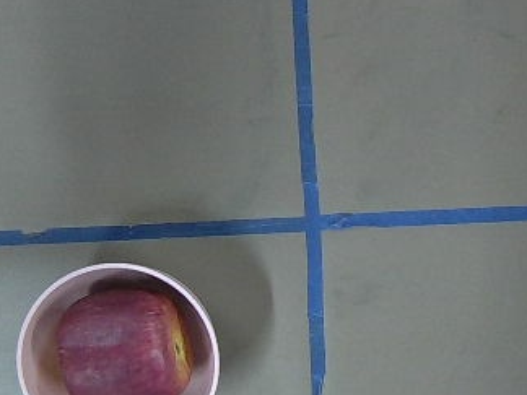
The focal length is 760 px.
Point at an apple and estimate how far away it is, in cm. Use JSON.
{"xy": [119, 337], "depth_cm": 43.1}
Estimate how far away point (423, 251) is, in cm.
49.1
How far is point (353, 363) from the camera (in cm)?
50.0
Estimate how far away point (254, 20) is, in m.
0.475
